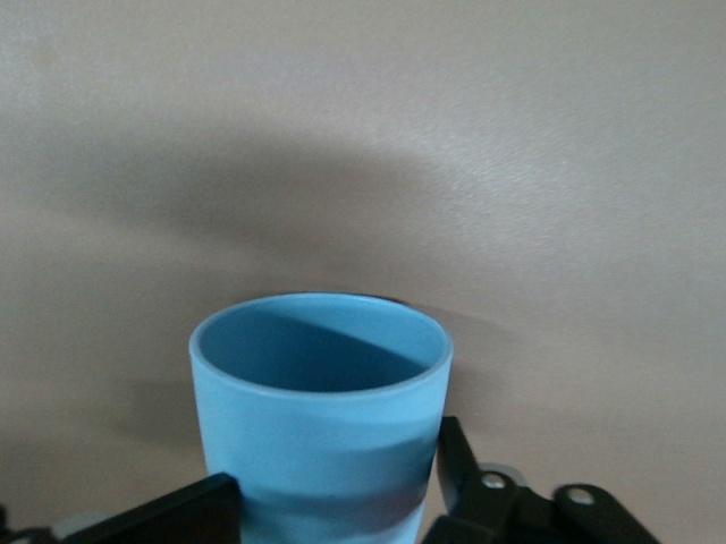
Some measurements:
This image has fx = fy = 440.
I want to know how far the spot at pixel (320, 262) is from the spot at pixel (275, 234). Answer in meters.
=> 0.020 m
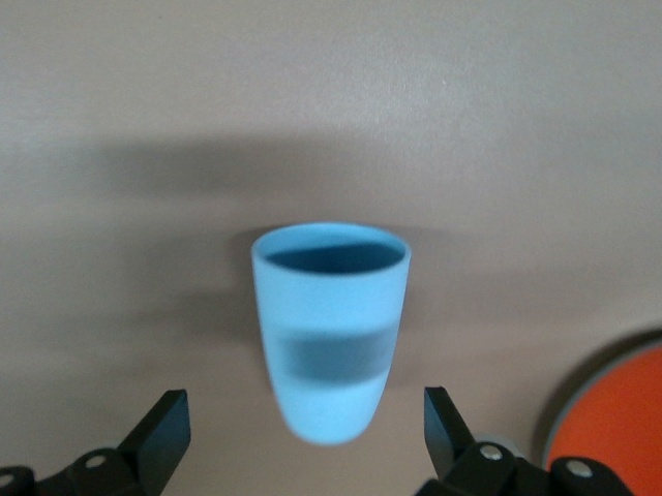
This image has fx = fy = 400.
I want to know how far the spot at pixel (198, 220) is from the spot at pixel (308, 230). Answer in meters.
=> 0.064 m
